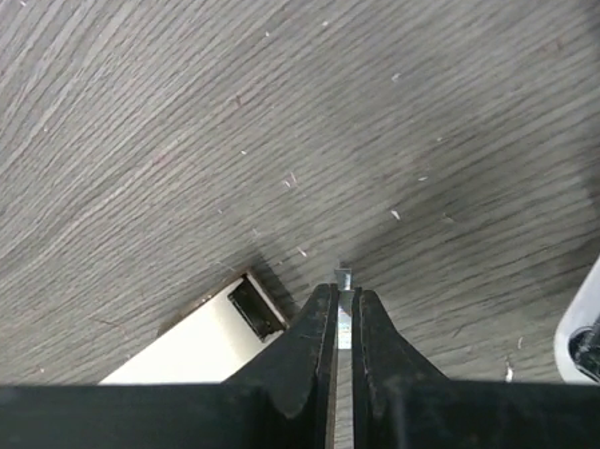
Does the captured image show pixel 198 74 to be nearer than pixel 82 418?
No

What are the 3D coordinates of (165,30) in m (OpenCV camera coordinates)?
(-0.040, -0.058, 0.163)

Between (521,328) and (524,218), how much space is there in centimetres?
3.2

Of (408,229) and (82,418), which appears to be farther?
(408,229)

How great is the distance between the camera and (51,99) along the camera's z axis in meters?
0.20

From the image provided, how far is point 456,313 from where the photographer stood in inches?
5.75

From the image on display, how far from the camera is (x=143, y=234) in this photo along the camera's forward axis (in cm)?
19.8

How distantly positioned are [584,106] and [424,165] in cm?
4.1

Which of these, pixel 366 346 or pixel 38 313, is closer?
pixel 366 346

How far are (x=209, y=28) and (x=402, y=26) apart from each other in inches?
2.30

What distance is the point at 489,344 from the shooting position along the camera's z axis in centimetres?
14.4

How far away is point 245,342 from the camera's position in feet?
0.51

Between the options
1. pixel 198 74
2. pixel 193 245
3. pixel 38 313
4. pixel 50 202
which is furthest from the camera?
pixel 38 313

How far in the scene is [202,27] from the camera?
0.16 m

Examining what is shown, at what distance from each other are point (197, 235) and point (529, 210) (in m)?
0.11

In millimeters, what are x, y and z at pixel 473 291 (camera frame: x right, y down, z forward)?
(48, 19, 141)

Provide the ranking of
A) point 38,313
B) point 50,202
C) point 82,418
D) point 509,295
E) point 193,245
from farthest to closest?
point 38,313
point 50,202
point 193,245
point 509,295
point 82,418

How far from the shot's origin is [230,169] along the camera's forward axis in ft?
0.55

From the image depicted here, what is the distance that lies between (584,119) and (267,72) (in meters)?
0.08

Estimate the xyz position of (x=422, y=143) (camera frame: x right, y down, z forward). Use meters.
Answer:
(0.032, -0.021, 0.135)

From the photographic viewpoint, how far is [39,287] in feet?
0.80

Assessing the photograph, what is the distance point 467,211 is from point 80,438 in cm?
11.8

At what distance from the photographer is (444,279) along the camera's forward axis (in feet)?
0.47
